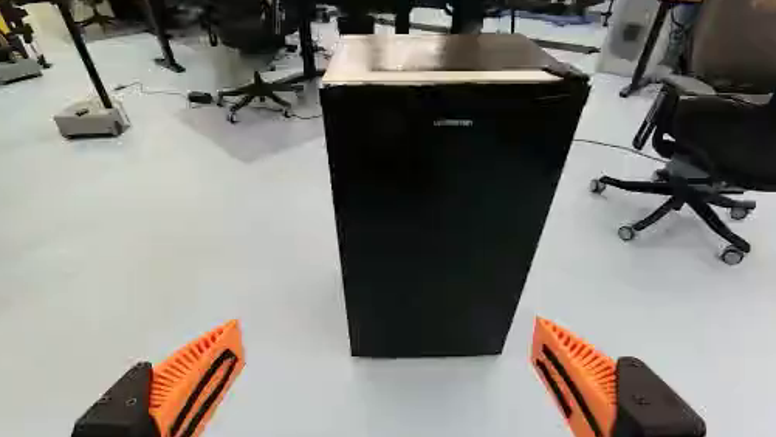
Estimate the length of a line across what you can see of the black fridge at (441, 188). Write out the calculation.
Real size ≈ 45.7 cm
Edges: (331, 192), (556, 185)
Size in the image = √((556 - 331)² + (192 - 185)²) = 225 px
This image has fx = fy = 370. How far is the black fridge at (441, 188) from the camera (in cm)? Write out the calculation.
Distance = focal length × real size / size in the image = 370 × 45.7 / 225 = 75.2 cm
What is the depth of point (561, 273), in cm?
139.2
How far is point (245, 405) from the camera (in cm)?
101.1
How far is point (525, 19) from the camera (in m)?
5.305
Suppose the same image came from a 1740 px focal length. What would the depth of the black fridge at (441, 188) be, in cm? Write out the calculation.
Distance = focal length × real size / size in the image = 1740 × 45.7 / 225 = 353.4 cm
